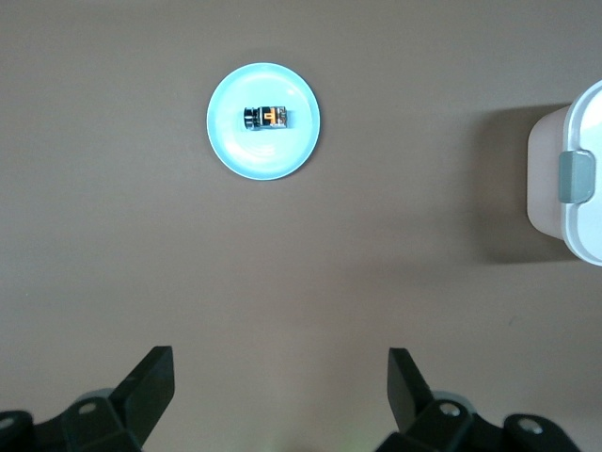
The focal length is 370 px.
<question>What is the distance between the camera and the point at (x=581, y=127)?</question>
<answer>roughly 44.2 centimetres</answer>
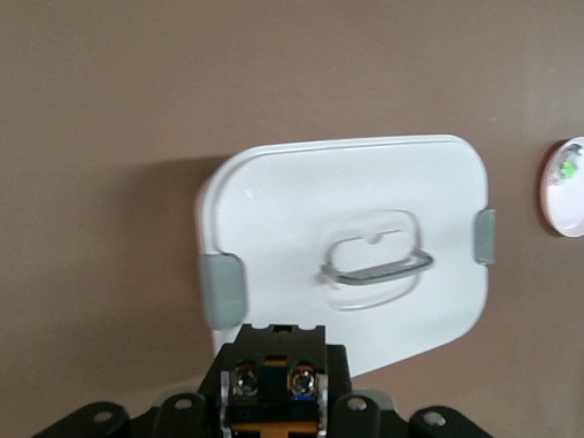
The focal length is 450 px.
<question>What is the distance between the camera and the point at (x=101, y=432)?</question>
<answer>roughly 10.5 centimetres</answer>
